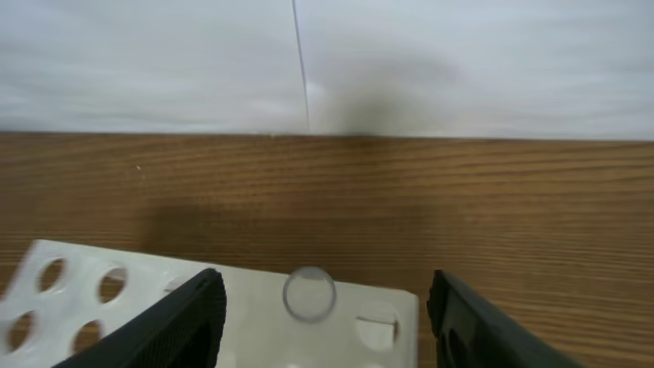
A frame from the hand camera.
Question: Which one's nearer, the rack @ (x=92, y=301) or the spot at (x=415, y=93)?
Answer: Of the rack @ (x=92, y=301) and the spot at (x=415, y=93), the shallower in depth is the rack @ (x=92, y=301).

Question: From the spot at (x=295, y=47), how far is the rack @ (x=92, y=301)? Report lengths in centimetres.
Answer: The distance separating the spot at (x=295, y=47) and the rack @ (x=92, y=301) is roughly 18 cm.

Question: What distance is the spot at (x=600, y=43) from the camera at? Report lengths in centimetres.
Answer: In camera coordinates, the spot at (x=600, y=43) has a depth of 21 cm.

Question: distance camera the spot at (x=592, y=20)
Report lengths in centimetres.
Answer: Looking through the camera, the spot at (x=592, y=20) is about 20 cm away.

